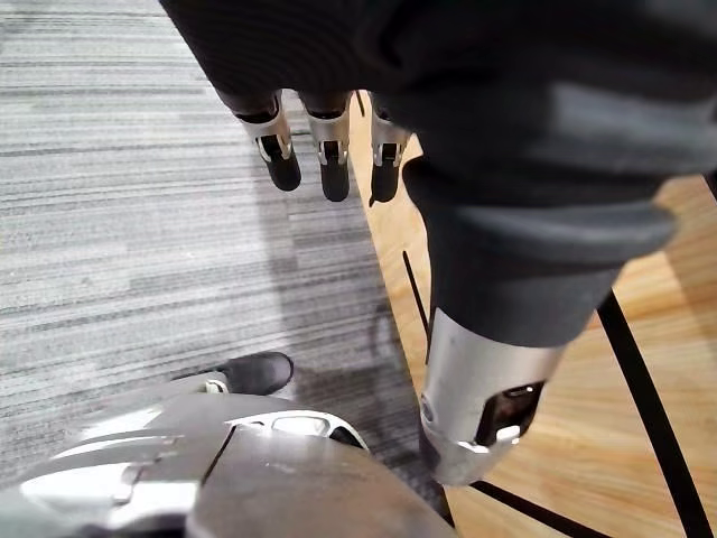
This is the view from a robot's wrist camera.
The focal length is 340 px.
What's the camera's distance to the spot at pixel [157, 91]? No need to be exact. Tell me briefly.
Roughly 28 inches.
If I drew a straight line from the spot at pixel [92, 331] to the spot at pixel [229, 497], how long would it be? No need to be exact. Tell me briefly.
Just about 24 inches.
checking depth order, the spot at pixel [184, 62] or the spot at pixel [133, 323] nearer the camera? Tell me briefly.
The spot at pixel [133, 323] is closer.
What margin of depth does the spot at pixel [92, 331] have over the spot at pixel [148, 513]? No need to be exact. Tell me briefly.
17 inches more distance.
What's the 3D distance the spot at pixel [110, 107] to the spot at pixel [133, 323]? No need to be exact. Tell me briefly.
About 17 inches.
What's the distance from my viewpoint to the spot at pixel [110, 107]? No need to be exact. Tell me briefly.
Depth: 26 inches.
please estimate depth for the spot at pixel [229, 497]
No need to be exact. Tell me briefly.
Looks like 4 inches.
